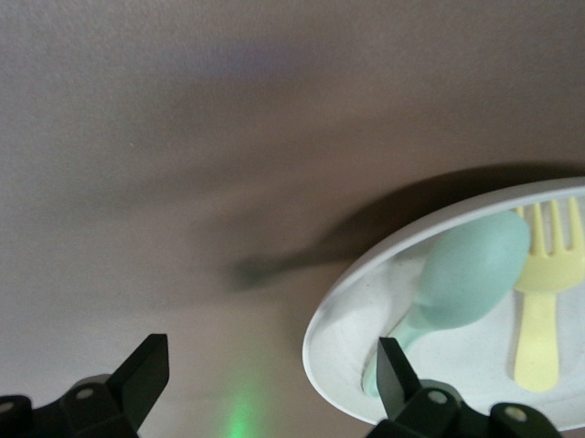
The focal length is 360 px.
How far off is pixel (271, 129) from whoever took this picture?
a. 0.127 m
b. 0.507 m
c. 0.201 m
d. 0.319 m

a

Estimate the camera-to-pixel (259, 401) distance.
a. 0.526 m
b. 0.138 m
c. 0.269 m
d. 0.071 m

c

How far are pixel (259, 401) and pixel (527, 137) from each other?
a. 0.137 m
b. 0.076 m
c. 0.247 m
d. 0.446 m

c

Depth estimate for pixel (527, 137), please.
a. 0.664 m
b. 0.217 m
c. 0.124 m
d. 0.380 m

c

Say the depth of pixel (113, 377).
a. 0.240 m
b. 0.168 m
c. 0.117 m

c

